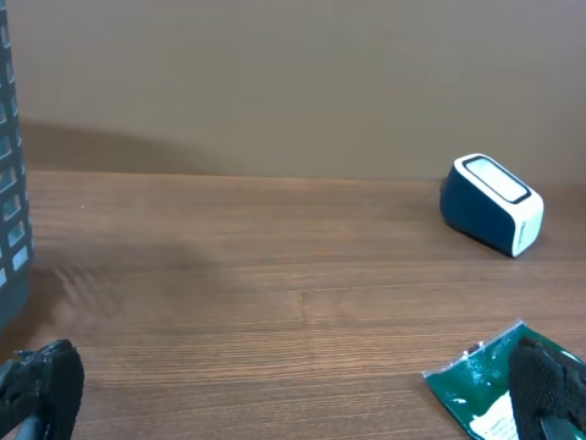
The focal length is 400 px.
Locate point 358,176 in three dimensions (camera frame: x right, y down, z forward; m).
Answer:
(0.110, -0.072, 0.660)

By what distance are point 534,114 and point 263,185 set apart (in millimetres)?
457

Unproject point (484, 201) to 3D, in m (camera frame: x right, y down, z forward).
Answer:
(0.233, -0.023, 0.475)

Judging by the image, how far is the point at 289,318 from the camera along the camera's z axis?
35.5 centimetres

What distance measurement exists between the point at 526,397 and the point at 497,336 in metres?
0.305

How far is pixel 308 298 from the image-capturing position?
381mm

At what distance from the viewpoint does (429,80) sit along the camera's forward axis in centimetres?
58.7

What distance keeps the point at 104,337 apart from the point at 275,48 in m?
0.419

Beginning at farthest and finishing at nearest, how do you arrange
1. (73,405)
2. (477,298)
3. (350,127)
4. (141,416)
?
(350,127), (477,298), (141,416), (73,405)

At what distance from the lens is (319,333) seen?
1.118 ft

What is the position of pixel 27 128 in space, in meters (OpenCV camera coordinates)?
(-0.378, -0.130, 0.571)

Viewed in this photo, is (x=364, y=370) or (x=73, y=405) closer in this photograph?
(x=73, y=405)

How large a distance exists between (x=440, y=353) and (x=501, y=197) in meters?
0.230

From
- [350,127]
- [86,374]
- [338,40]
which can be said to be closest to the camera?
[86,374]

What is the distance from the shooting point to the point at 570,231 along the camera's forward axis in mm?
551

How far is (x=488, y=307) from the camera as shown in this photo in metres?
0.389

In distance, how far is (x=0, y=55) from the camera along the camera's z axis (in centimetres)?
24.7

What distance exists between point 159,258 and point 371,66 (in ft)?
1.292

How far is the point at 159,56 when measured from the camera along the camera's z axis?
53.6 centimetres

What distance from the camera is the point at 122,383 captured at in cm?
28.3

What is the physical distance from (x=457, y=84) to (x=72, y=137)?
0.577 m

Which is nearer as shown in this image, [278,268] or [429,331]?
[429,331]

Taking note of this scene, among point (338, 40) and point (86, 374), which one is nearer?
point (86, 374)
